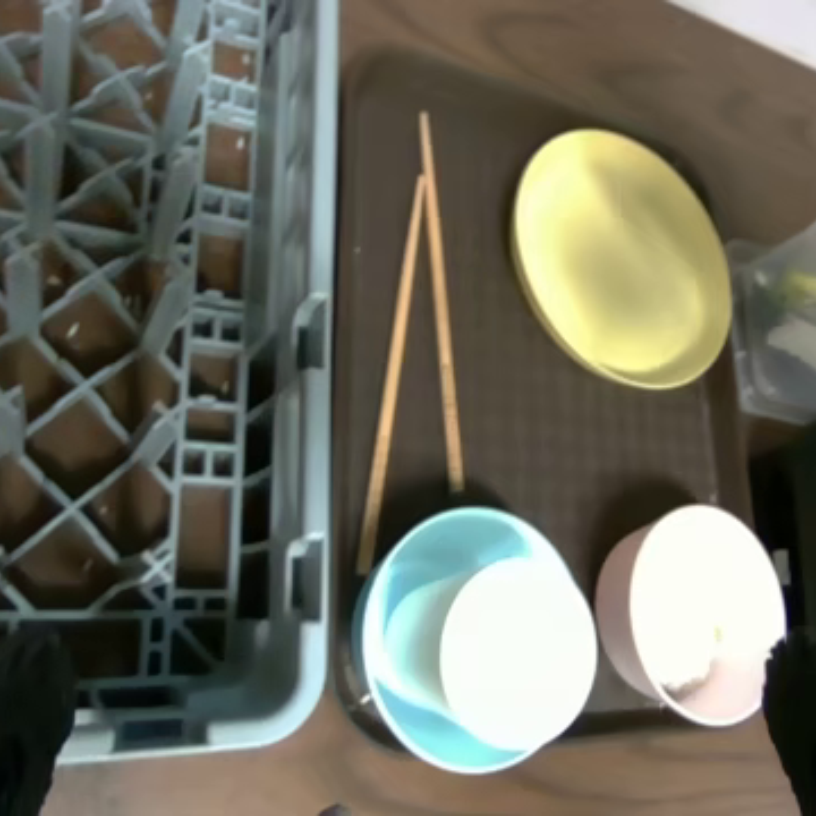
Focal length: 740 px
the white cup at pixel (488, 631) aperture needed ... 92 mm
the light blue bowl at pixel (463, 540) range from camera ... 357 mm
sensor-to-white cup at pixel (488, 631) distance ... 306 mm
